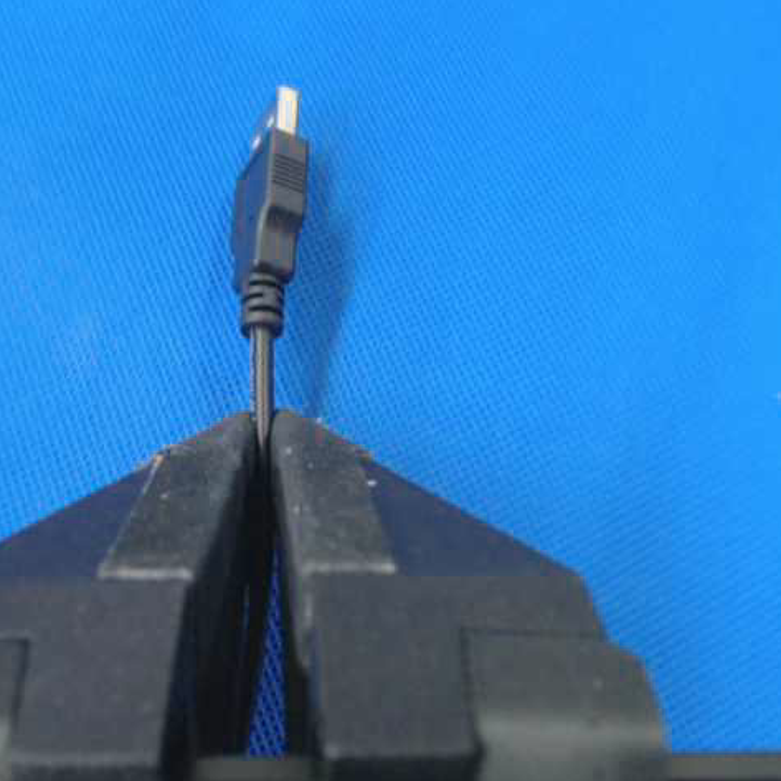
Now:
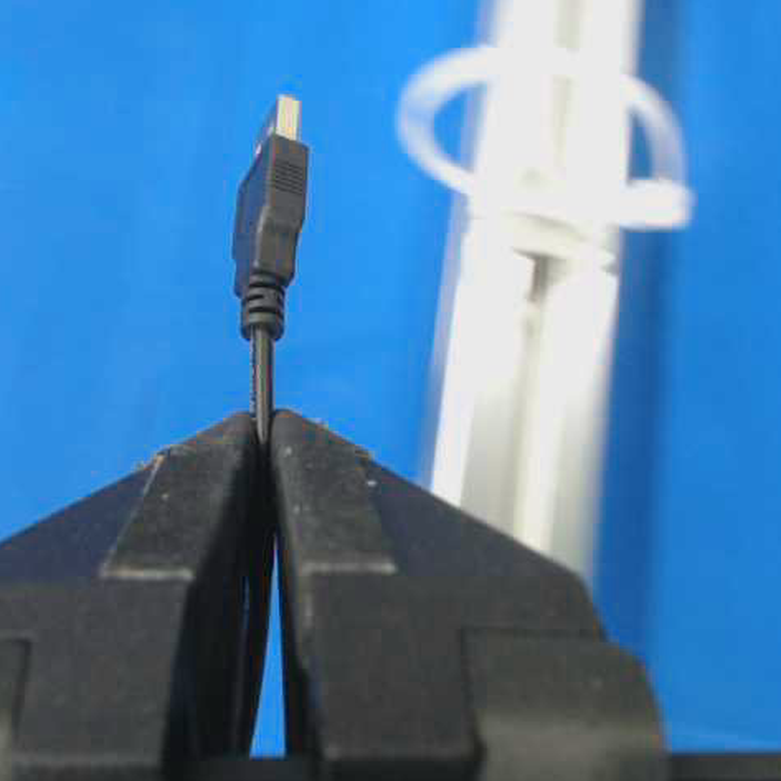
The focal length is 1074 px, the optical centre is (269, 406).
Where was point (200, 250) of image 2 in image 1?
hidden
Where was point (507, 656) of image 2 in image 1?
on the gripper
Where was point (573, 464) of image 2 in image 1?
out of view
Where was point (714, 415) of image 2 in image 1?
out of view
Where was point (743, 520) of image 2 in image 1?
out of view
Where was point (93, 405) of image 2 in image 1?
out of view
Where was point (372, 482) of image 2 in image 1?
on the gripper
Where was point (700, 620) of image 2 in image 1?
out of view
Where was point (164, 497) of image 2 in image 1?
on the gripper
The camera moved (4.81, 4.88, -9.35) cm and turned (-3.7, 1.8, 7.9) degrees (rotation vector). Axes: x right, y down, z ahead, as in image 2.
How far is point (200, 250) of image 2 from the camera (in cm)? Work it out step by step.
Match in image 1: hidden, so can't triangulate
Depth by eye ≈ 24.9 cm
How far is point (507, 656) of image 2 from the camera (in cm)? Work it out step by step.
Match in image 1: it moves with the camera, so can't triangulate
Depth by eye ≈ 8.0 cm
